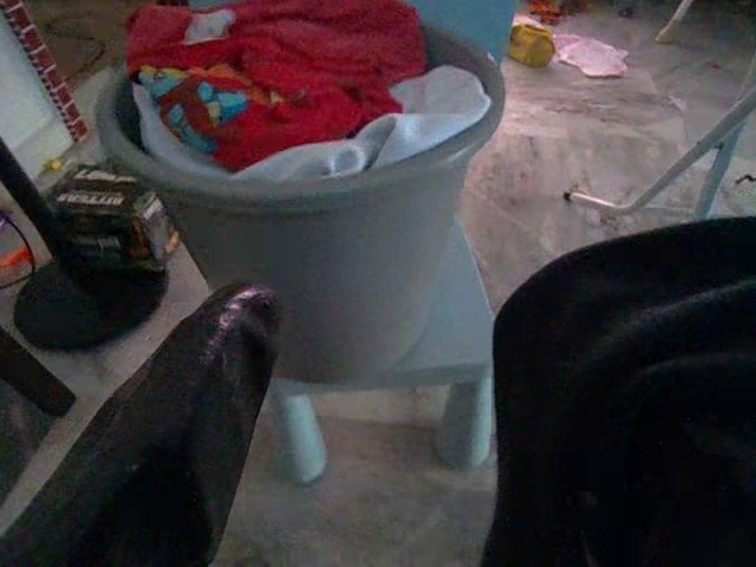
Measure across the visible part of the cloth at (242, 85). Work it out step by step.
Real size ≈ 20.8 cm
Edges: (149, 90), (414, 76)
Size in pixels = √((414 − 149)² + (90 − 76)²) = 265 px
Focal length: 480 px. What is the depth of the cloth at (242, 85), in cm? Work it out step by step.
Distance = focal length × real size ÷ size in pixels = 480 × 20.8 ÷ 265 = 37.7 cm
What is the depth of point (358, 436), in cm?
80.7
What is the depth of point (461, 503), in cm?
73.8
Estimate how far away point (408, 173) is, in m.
0.29
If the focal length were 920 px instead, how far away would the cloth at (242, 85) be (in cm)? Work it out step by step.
Distance = focal length × real size ÷ size in pixels = 920 × 20.8 ÷ 265 = 72.2 cm
